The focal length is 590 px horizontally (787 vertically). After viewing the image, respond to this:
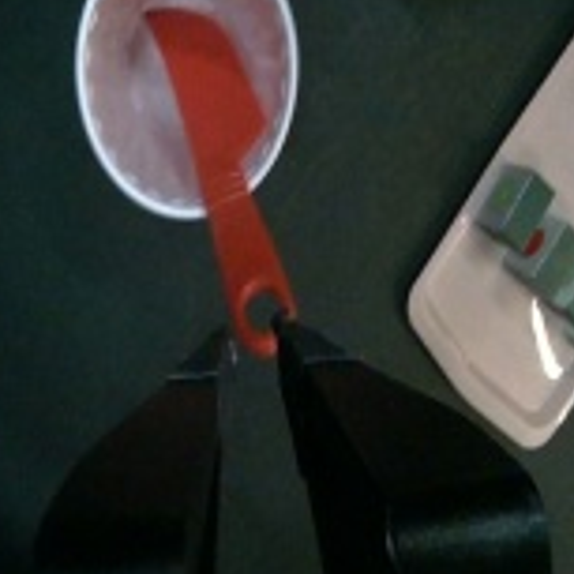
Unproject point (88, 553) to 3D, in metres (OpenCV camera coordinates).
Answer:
(-0.024, 0.024, 0.070)

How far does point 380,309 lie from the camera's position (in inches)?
12.84

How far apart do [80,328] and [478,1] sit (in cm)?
23.9

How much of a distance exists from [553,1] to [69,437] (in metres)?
0.307

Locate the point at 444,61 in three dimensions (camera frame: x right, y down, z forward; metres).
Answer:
(0.081, -0.087, 0.307)

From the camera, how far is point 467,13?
0.304 metres

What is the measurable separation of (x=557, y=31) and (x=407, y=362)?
6.07 inches

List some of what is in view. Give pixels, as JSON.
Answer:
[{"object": "red cup", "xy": [121, 114]}, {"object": "red spoon", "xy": [215, 121]}]

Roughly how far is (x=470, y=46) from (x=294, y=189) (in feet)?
0.352

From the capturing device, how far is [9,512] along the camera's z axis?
1.009 feet

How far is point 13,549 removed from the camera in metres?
0.312

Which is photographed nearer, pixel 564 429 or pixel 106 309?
pixel 106 309

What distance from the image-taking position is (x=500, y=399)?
1.154ft

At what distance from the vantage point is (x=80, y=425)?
306 millimetres

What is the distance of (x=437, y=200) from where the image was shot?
32.0cm

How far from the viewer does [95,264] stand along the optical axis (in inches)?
11.42

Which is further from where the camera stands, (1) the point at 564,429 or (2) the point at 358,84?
(1) the point at 564,429
